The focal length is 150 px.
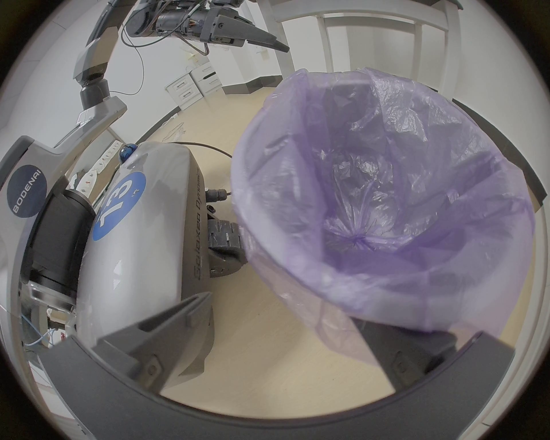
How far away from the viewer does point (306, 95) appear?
0.130 metres

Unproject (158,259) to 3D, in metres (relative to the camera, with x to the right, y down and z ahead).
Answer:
(-0.092, 0.031, 0.097)

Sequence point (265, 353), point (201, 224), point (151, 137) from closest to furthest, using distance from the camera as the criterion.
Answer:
1. point (201, 224)
2. point (265, 353)
3. point (151, 137)

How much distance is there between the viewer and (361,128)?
0.153 metres

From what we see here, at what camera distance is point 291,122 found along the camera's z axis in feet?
0.389

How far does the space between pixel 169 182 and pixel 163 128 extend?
2191 millimetres

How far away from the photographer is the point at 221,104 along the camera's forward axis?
3.388 ft

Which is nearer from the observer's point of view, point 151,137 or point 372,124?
point 372,124

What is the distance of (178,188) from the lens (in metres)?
0.143

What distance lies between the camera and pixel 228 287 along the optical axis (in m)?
0.303

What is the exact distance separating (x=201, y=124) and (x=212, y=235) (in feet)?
3.554

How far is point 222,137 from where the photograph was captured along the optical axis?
66.0 cm

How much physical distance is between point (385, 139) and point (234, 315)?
15.46 inches

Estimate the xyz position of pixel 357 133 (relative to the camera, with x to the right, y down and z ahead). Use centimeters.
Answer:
(10.7, -11.1, 15.9)

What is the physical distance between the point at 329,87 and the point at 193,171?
0.206 metres

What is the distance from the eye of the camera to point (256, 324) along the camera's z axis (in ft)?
0.824

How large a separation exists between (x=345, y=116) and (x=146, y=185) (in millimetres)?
245

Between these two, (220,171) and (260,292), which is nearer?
(260,292)

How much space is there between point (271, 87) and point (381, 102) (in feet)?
3.865

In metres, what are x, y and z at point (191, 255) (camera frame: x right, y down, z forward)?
(-0.077, 0.033, 0.125)

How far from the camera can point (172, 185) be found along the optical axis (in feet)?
0.455

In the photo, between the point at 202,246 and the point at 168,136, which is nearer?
the point at 202,246

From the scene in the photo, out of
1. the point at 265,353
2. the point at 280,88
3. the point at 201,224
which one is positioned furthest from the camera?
the point at 265,353
